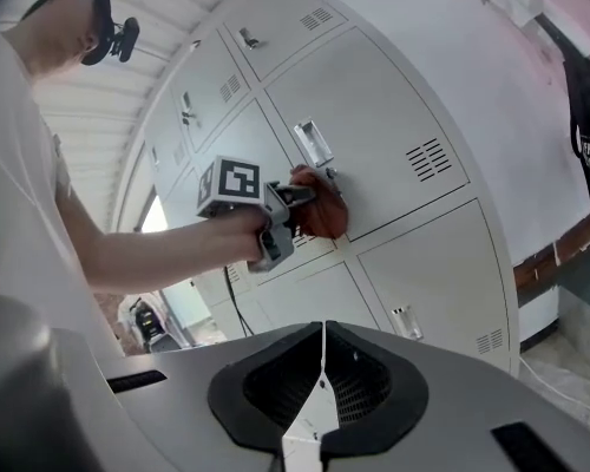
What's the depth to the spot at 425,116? Its depth is about 23.3 cm.
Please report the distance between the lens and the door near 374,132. Depth: 28.3 cm.
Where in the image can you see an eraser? No eraser in view, so I can't say.
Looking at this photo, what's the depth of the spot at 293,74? Close to 32.8 cm.
